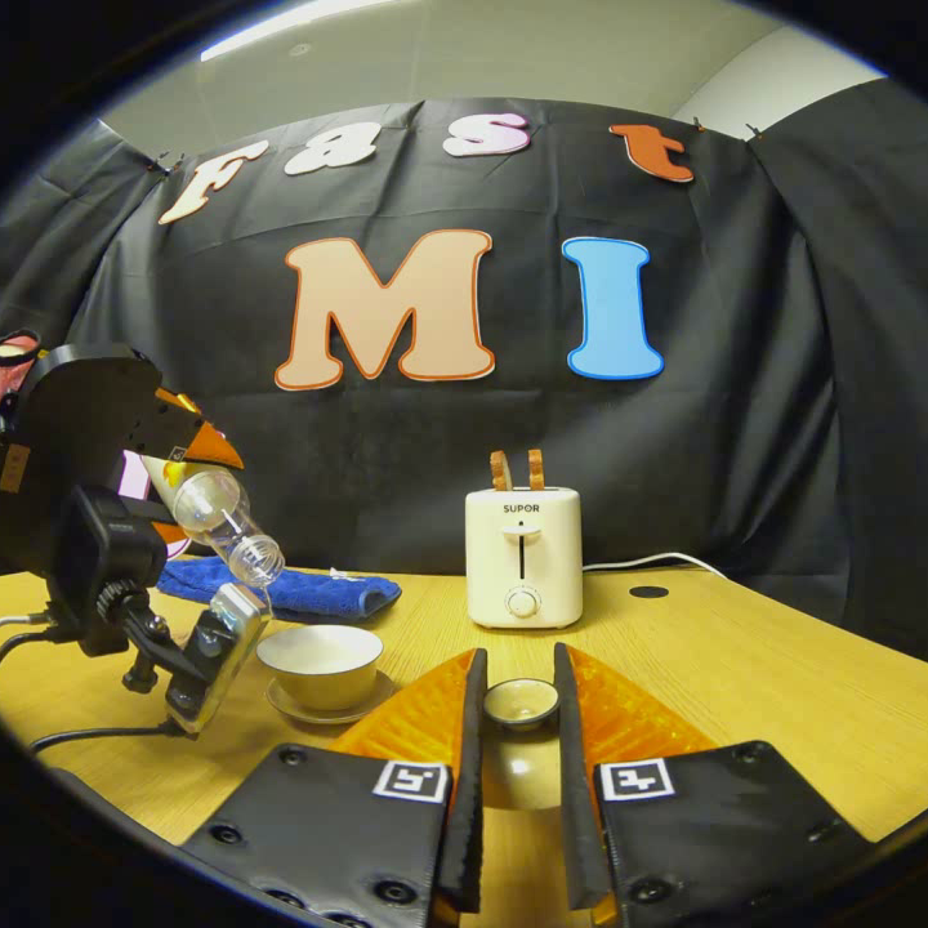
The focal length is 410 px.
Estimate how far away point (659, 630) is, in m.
0.433
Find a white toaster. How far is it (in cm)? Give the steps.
Location: (521, 520)
Edges: (465, 558), (580, 558)
Span in the image = 580 - 465 = 115 px
Actual span ≈ 13.5 cm
Distance = focal length × actual span / span in the image = 410 × 13.5 / 115 = 48.1 cm
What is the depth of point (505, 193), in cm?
66.2
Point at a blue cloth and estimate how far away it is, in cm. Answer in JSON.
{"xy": [321, 601], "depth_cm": 43.6}
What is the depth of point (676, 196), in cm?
70.2
